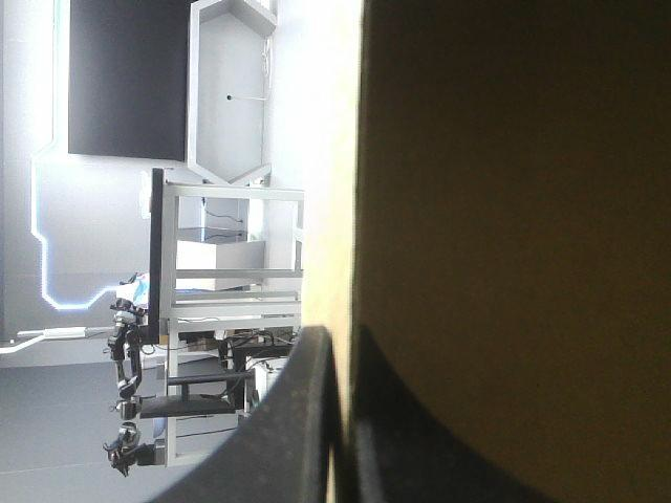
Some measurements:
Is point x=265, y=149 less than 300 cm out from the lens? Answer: No
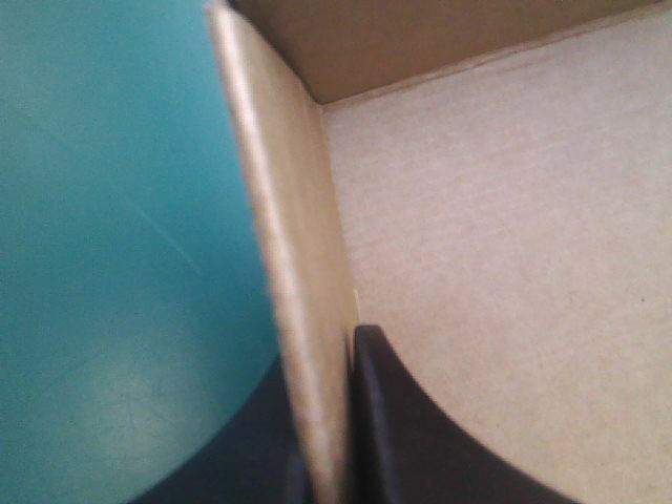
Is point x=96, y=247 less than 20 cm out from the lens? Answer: No
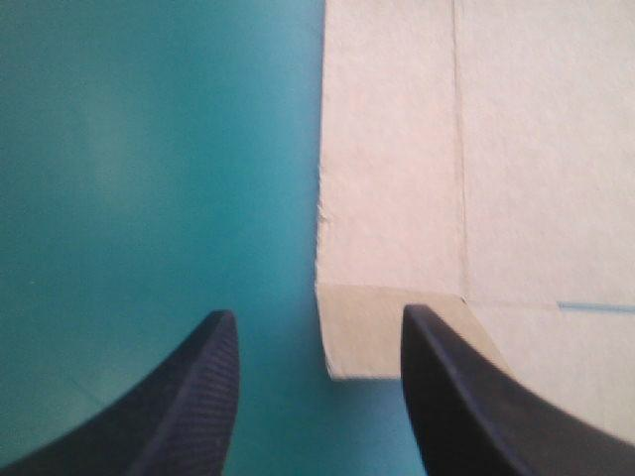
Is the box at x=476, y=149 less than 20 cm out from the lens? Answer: No
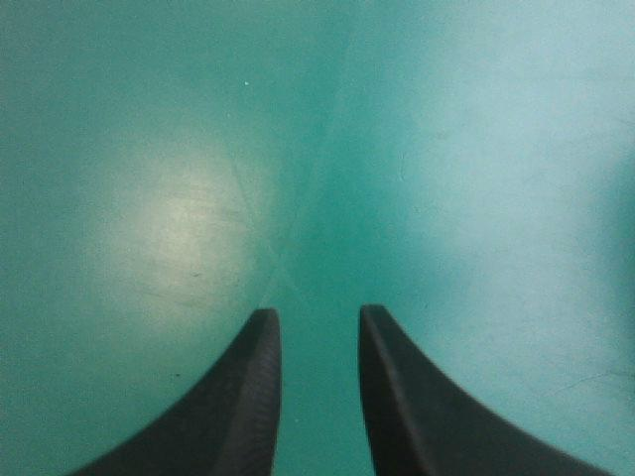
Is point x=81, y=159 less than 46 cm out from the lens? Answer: Yes
